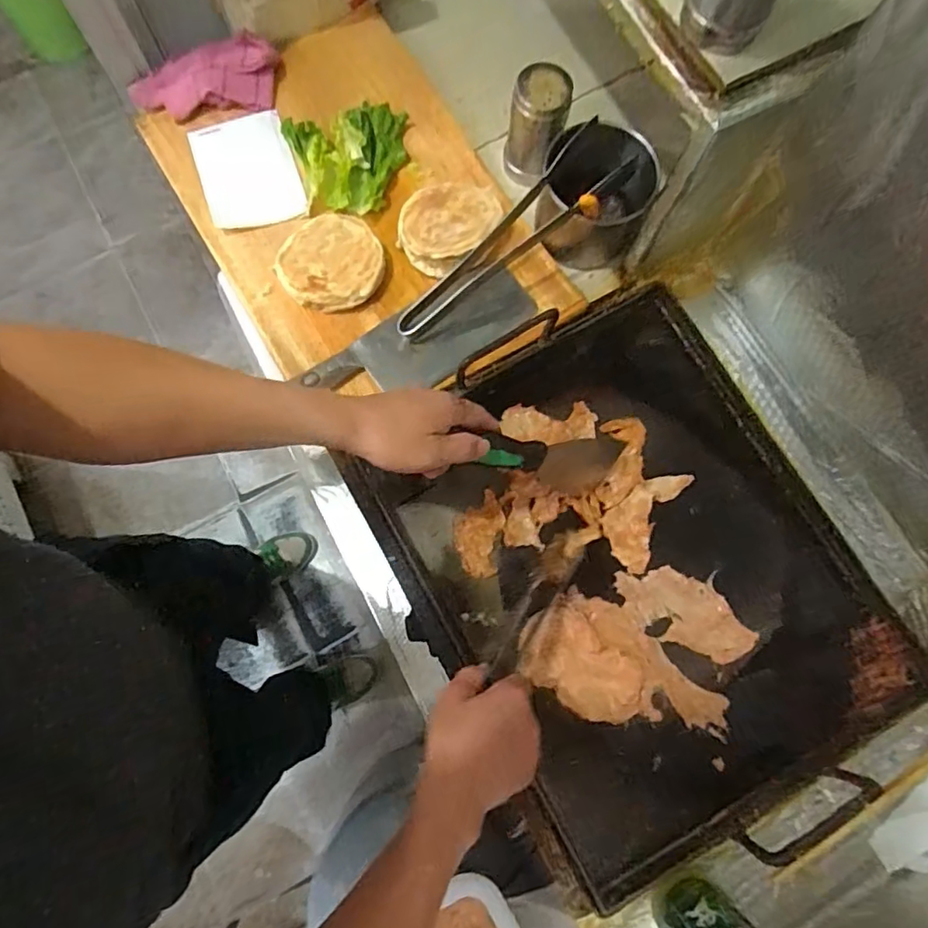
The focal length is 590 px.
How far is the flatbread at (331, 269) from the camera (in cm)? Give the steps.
Opposite edges: (274, 264), (387, 264)
Physical size: about 12.6 cm
Size in the image = 387 - 274 = 113 px
Depth = focal length * physical size / size in the image = 590 * 12.6 / 113 = 65.8 cm
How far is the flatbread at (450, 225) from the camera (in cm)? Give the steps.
Opposite edges: (410, 265), (490, 186)
Physical size: about 12.6 cm
Size in the image = sqrt((490 - 410)^2 + (265 - 186)^2) = 112 px
Depth = focal length * physical size / size in the image = 590 * 12.6 / 112 = 66.4 cm
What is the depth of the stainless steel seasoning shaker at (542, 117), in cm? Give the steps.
Opposite edges: (551, 63), (520, 185)
Physical size: about 14.4 cm
Size in the image = sqrt((551 - 520)^2 + (185 - 63)^2) = 126 px
Depth = focal length * physical size / size in the image = 590 * 14.4 / 126 = 67.4 cm
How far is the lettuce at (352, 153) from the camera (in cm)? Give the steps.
Opposite edges: (280, 130), (408, 130)
Physical size: about 14.6 cm
Size in the image = 408 - 280 = 128 px
Depth = focal length * physical size / size in the image = 590 * 14.6 / 128 = 67.3 cm
